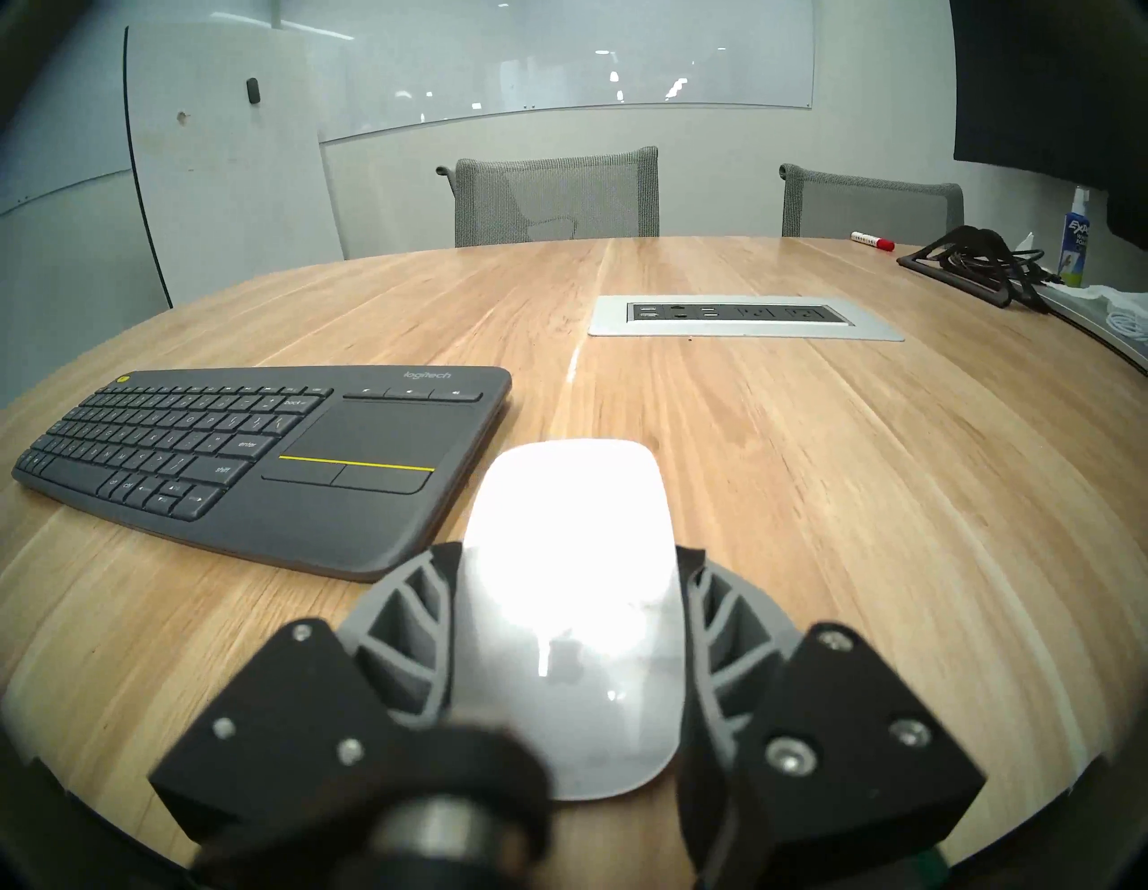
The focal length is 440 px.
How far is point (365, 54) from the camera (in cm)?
200.6
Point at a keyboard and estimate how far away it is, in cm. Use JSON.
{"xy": [328, 471], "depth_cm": 17.1}
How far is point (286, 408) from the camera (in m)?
0.21
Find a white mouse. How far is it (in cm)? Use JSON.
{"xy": [567, 604], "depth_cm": 9.5}
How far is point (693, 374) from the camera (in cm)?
26.8
